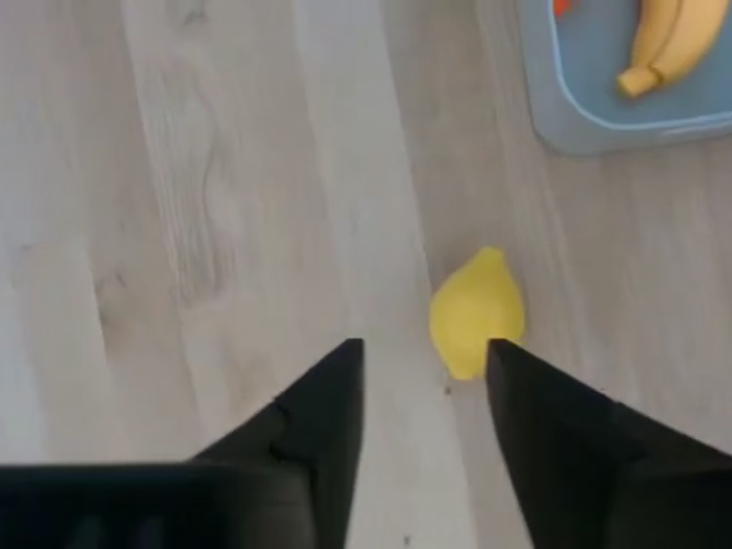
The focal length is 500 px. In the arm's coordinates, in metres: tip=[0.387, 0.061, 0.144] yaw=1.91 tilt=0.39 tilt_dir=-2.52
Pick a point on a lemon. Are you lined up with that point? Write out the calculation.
Lemon: pixel (475, 311)
Going straight down, the gripper lands at: (438, 330)
Gap right in the picture ≈ 0.016 m
Gap up in the picture ≈ 0.008 m
Picture right, in the arm's axes = (cos(yaw), sin(yaw)) = (cos(1.91), sin(1.91)) = (-0.333, 0.943)
Picture up, in the arm's axes = (-sin(yaw), cos(yaw)) = (-0.943, -0.333)
Move = gap right × picture right + gap up × picture up = 0.016 × (-0.333, 0.943) + 0.008 × (-0.943, -0.333) = (-0.013, 0.012) m
Goal = tip + move = (0.387, 0.061) + (-0.013, 0.012) = (0.374, 0.073) m
Length of the move = √((-0.013)² + 0.012²) = 0.018 m
Lined up (within 0.02 m)? 0.018 < 0.02, so yes
